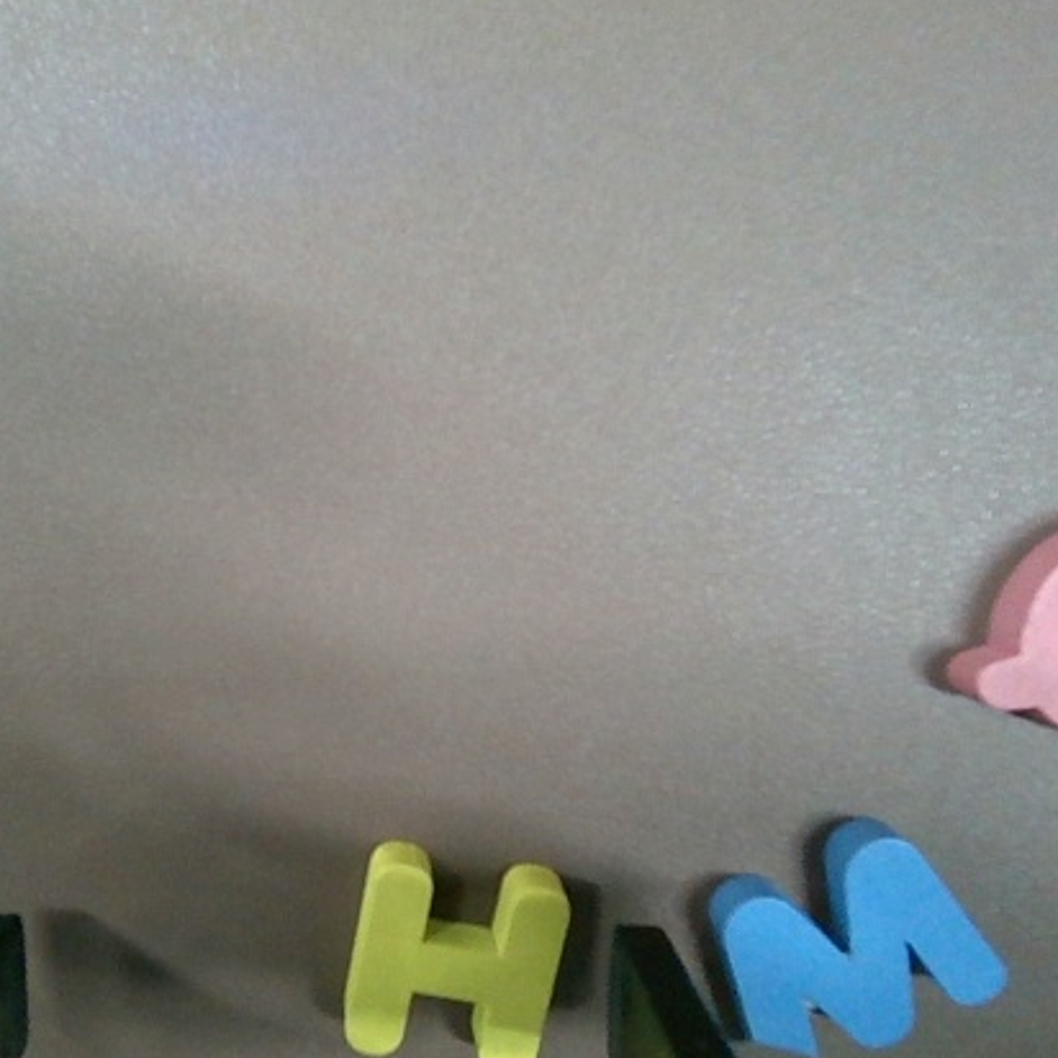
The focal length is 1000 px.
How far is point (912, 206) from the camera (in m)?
0.132
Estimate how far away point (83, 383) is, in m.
0.138
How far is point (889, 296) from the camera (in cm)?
13.4
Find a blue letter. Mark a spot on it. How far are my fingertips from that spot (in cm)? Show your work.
Where the fingertips would meet: at (320, 972), depth ≈ 16.4 cm
Blue letter: at (892, 900), depth ≈ 14.4 cm
Ahead = object depth - fingertip depth = 14.4 - 16.4 = -2.0 cm
Right of the fingertips ≈ 8.5 cm
Down from the fingertips ≈ -1.8 cm
Distance = sqrt(ahead^2 + right^2 + down^2) = sqrt((-2.0)^2 + 8.5^2 + (-1.8)^2) = 8.9 cm
